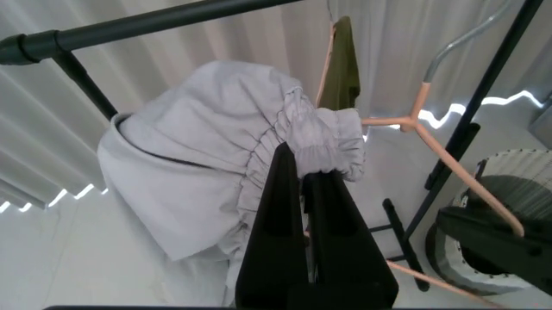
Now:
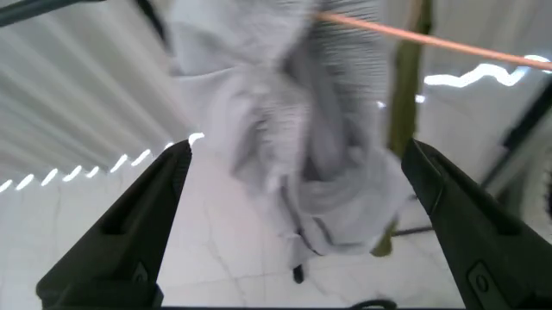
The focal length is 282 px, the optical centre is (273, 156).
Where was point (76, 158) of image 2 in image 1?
[4, 193]
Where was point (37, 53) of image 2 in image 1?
out of view
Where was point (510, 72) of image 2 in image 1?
[439, 117]
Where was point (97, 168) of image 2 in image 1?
[29, 204]
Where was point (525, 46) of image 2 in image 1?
[447, 96]
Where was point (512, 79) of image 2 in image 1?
[439, 123]
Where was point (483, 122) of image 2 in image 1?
[417, 162]
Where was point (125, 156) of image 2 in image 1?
[66, 190]
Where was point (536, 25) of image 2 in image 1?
[453, 81]
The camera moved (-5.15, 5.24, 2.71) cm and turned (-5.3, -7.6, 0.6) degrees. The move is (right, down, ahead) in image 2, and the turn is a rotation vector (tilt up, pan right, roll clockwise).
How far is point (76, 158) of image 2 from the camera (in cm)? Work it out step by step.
In image 1: (4, 193)
Lens distortion: small
With the camera's turn undone = (4, 193) rotated by (5.3, 7.6, -0.6) degrees = (70, 167)
Disparity in y = 167 - 158 = 9 px, too small to triangulate
Estimated depth ≈ 169.0 cm
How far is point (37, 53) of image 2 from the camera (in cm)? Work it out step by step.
In image 1: out of view, so can't triangulate
Estimated depth ≈ 112.7 cm
